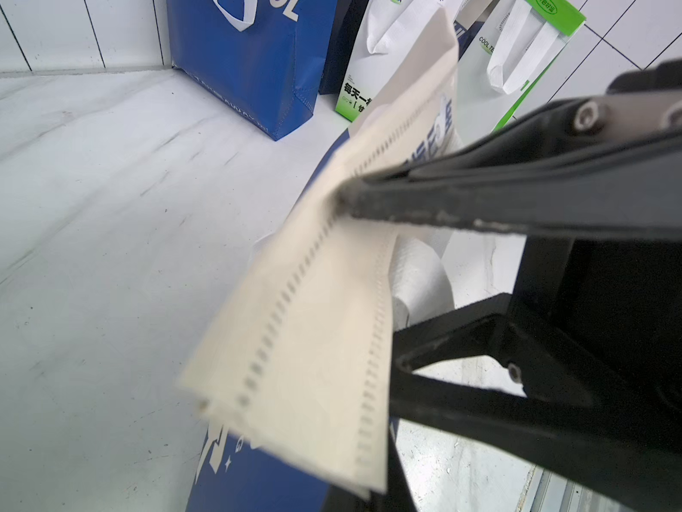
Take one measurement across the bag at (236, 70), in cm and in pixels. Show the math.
Actual size ≈ 19.8 cm
Opposite edges: (183, 70), (322, 70)
Apparent size = 322 − 183 = 139 px
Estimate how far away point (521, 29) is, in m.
0.427
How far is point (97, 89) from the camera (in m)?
0.358
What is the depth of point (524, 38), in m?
0.429
